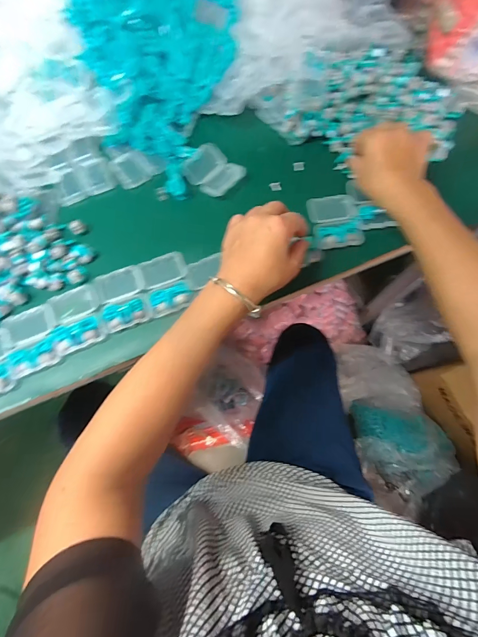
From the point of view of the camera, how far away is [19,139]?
45.1 cm

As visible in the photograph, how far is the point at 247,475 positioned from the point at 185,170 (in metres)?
0.421

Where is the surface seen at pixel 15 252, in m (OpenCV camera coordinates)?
(-0.270, -0.080, 0.389)

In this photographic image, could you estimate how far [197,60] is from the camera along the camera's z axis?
452mm

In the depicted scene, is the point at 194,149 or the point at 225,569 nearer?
the point at 225,569

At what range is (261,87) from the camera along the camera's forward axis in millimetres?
465

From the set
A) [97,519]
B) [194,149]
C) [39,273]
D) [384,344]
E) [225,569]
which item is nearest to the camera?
[97,519]

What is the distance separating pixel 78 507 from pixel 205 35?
0.572 metres

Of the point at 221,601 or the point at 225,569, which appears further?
the point at 225,569

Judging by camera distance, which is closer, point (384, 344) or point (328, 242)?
point (328, 242)

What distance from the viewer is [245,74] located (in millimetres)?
452

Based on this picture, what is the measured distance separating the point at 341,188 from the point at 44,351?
432mm

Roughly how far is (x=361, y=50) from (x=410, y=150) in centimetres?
23.5

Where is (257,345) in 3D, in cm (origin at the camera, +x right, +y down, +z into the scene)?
(5.9, 8.5, 99.4)

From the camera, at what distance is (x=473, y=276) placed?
299 mm

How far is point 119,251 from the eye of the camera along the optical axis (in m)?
0.428

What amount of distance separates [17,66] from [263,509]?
2.385ft

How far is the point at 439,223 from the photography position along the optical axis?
32.6 centimetres

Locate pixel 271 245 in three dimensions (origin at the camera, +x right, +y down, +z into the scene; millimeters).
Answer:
(30, -69, 302)

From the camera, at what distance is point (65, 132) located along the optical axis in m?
0.454

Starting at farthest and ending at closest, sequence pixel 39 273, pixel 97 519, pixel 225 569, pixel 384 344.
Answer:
pixel 384 344 > pixel 39 273 > pixel 225 569 > pixel 97 519

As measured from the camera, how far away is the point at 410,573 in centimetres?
23.9

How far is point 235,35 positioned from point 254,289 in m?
0.393
